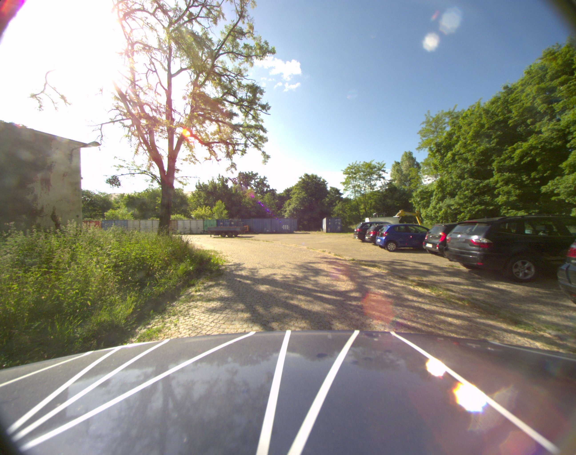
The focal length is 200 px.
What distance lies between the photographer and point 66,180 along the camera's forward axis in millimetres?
9894

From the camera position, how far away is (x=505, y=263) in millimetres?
4987

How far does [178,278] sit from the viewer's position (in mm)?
5501

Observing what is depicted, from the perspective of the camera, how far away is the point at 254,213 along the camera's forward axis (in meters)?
56.8

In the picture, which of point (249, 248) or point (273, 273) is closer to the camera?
point (273, 273)

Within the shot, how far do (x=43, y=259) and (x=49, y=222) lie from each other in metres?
8.01

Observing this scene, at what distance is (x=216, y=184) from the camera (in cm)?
5226

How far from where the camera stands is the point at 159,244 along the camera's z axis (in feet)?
22.0

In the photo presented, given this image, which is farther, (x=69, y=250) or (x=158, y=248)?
(x=158, y=248)

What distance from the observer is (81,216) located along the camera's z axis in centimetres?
1051

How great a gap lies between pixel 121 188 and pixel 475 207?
28.0 meters

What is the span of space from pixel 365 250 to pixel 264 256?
19.9 feet

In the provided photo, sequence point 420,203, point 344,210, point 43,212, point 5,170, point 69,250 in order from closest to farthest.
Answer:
point 69,250, point 5,170, point 43,212, point 420,203, point 344,210

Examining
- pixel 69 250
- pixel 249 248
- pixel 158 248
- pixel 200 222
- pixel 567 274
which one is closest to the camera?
pixel 567 274

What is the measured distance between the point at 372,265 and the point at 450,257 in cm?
258

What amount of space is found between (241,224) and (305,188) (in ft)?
70.5

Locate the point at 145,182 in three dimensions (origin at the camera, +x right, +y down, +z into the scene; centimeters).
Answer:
(-750, -246, 1060)

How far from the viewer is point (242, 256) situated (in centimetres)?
1111

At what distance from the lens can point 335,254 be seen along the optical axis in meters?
10.9

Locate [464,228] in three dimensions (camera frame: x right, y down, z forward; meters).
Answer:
(5.45, -0.03, 6.28)

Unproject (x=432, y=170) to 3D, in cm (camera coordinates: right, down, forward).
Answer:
(2303, -953, 3256)

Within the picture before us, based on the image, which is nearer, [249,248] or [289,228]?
[249,248]

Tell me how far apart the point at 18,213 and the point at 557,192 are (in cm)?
3016
